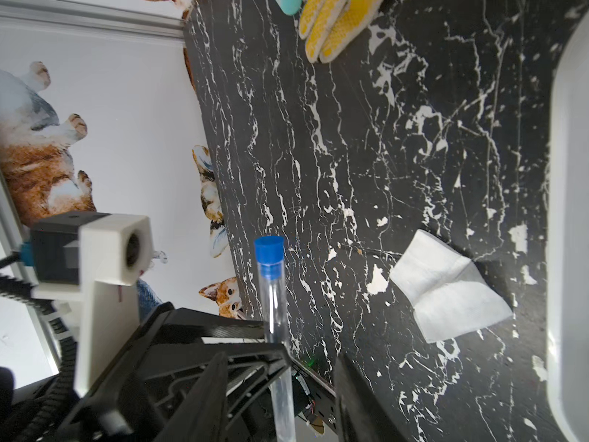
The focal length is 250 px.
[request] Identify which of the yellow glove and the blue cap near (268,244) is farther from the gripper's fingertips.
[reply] The yellow glove
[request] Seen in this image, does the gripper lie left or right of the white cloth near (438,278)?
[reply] Left
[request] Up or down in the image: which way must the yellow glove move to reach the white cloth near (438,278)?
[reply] Down
